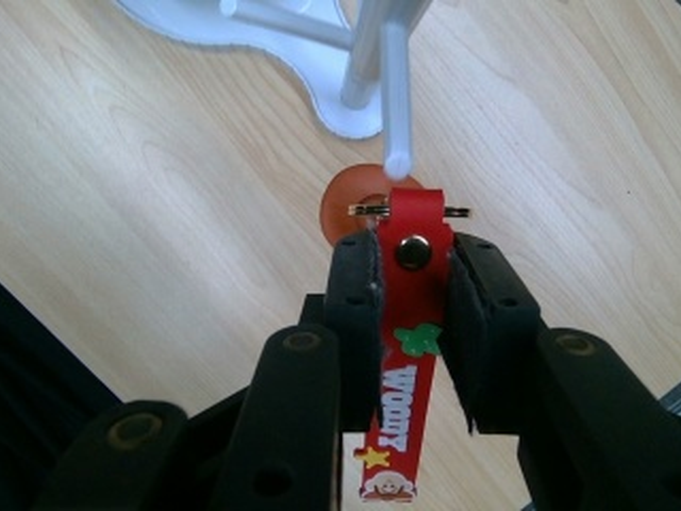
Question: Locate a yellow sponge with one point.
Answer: I can't see the yellow sponge here.

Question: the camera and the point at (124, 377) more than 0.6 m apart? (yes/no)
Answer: no

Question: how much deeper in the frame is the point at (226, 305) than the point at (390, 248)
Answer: Around 0.249 m, I think.

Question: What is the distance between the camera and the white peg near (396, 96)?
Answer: The depth is 0.130 m.

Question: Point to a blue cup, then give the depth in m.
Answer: I can't spot any blue cup.

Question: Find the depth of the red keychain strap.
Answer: 0.097 m from the camera.

